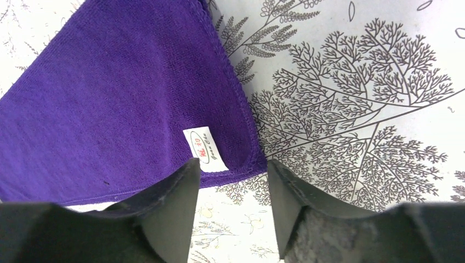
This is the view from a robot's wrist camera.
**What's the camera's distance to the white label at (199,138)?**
15.5 cm

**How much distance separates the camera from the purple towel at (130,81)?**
16.5 cm

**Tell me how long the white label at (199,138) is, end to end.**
3.4 cm

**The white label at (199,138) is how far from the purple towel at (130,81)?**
6.4 cm

